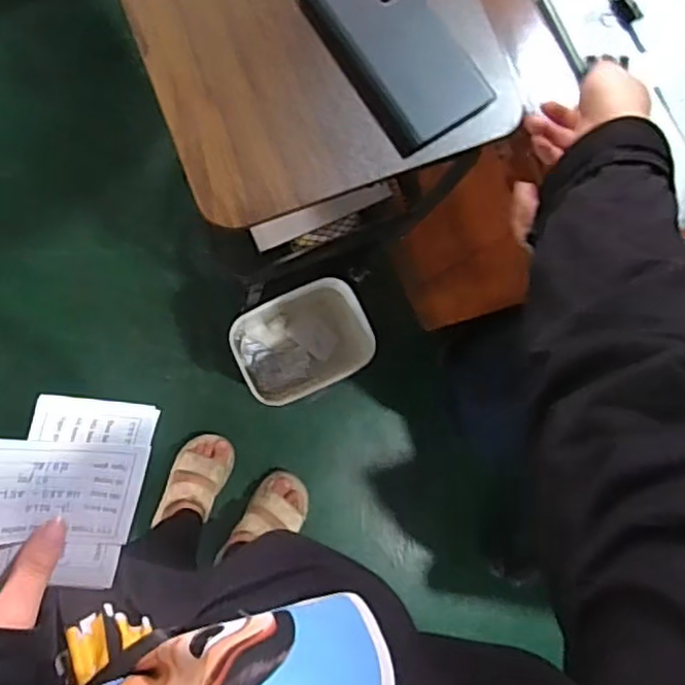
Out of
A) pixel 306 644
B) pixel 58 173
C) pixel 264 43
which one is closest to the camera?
pixel 306 644

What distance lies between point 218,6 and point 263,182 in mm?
154

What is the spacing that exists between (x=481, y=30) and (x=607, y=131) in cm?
19.5

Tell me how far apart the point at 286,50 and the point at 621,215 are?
0.319 metres

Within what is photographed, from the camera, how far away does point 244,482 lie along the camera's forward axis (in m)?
1.257

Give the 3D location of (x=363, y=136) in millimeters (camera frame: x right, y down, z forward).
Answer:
(13, -169, 554)

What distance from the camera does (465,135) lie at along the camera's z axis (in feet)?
1.861

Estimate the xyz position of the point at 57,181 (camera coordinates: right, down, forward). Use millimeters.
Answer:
(-554, -310, 1226)

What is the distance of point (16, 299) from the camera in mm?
1239

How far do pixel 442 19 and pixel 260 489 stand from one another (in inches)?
35.55

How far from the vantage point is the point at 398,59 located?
0.557m

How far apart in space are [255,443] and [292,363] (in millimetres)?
168

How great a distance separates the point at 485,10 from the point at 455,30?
37 mm

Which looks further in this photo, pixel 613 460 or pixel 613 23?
pixel 613 23

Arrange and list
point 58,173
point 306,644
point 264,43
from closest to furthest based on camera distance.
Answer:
point 306,644 → point 264,43 → point 58,173

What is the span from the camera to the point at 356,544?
126.2cm

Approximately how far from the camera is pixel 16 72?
1.190 m

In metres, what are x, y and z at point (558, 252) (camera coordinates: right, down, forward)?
(0.118, -0.051, 0.397)

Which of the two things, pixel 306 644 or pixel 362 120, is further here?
pixel 362 120

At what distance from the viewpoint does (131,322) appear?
114.8 centimetres

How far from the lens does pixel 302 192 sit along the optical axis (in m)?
0.539

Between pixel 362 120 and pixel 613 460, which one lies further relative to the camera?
pixel 362 120

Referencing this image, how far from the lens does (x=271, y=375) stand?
1259 millimetres
